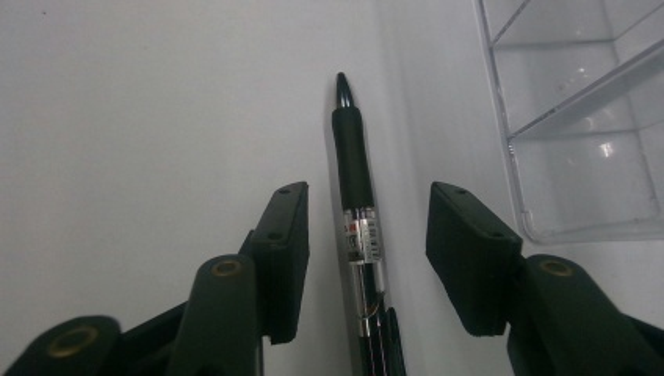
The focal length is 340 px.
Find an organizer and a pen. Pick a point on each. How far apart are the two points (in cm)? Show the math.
Organizer: pixel (577, 50), depth ≈ 14.7 cm
Pen: pixel (376, 328), depth ≈ 11.3 cm
Difference in the image plane ≈ 14.1 cm
Depth difference = 14.7 - 11.3 = 3.4 cm
Distance = √(difference in the image plane² + depth difference²) = √(14.1² + 3.4²) = 14.5 cm
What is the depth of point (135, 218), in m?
0.12
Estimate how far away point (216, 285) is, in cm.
6.2
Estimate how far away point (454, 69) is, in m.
0.14
